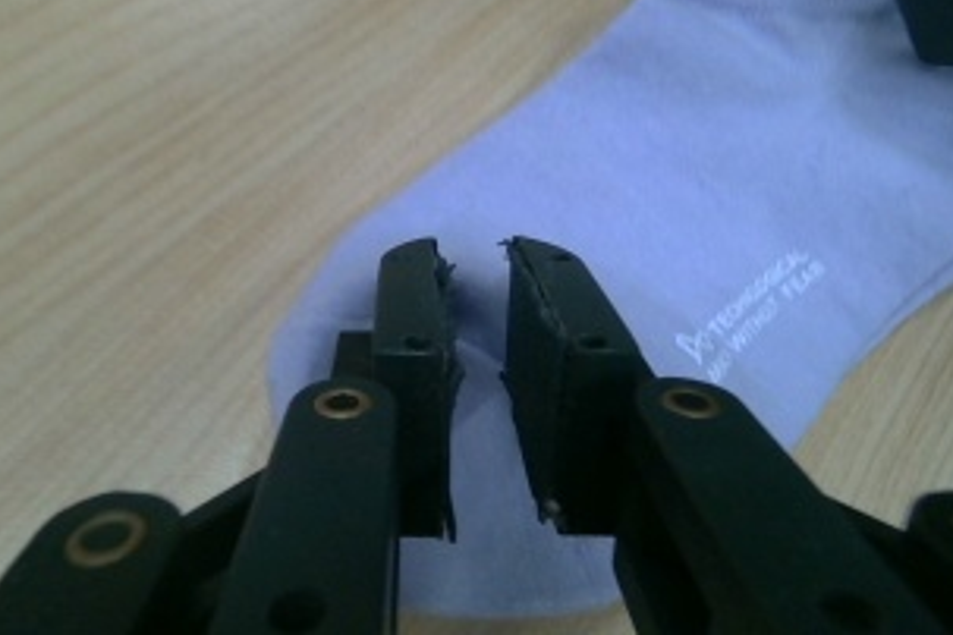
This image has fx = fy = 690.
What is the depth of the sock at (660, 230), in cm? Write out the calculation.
True size ≈ 8.6 cm
Edges: (543, 88), (813, 416)
Size in the image = √((813 − 543)² + (416 − 88)²) = 425 px
Depth = focal length × true size / size in the image = 690 × 8.6 / 425 = 14.0 cm
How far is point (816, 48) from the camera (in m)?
0.161
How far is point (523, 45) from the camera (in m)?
0.163
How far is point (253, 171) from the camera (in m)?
0.144
